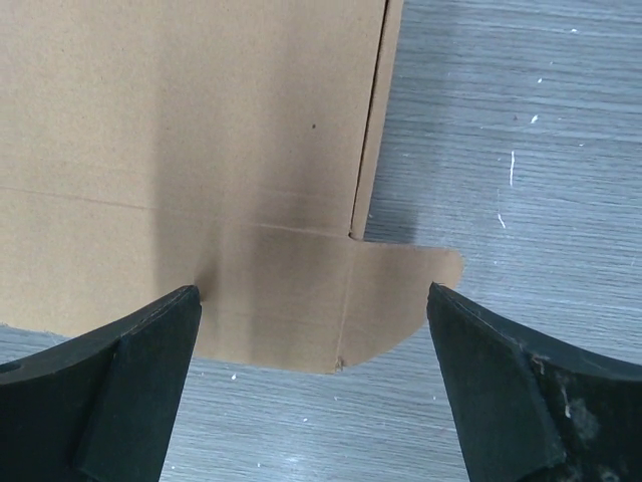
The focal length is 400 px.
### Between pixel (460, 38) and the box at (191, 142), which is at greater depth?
pixel (460, 38)

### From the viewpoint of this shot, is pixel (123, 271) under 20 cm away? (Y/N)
Y

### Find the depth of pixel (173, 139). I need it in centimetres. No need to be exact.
about 14 cm

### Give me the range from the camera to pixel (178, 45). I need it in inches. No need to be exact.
about 5 in

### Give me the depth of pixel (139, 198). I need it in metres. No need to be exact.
about 0.14 m

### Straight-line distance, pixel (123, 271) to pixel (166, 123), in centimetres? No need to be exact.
about 6 cm

